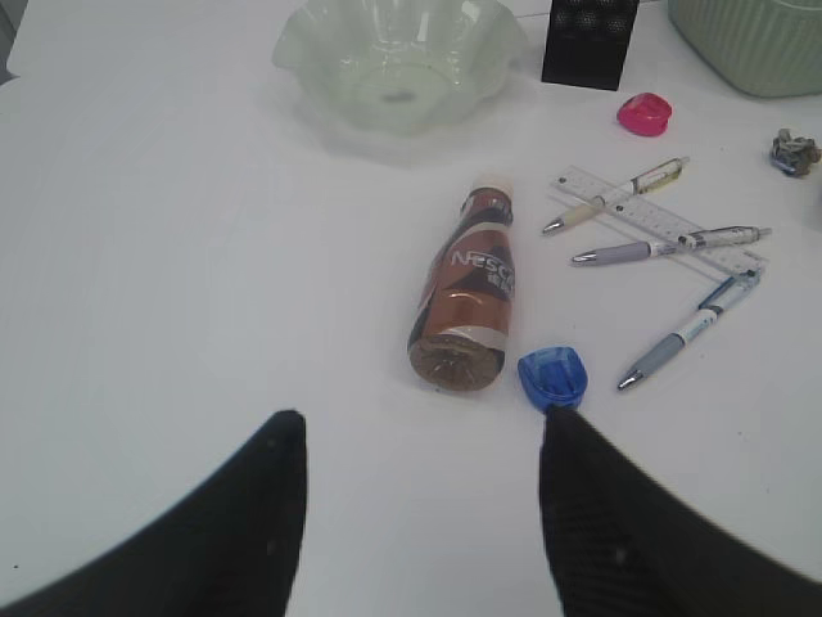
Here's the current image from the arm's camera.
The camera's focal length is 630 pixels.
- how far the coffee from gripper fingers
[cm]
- 25.7 centimetres from the fingertips.
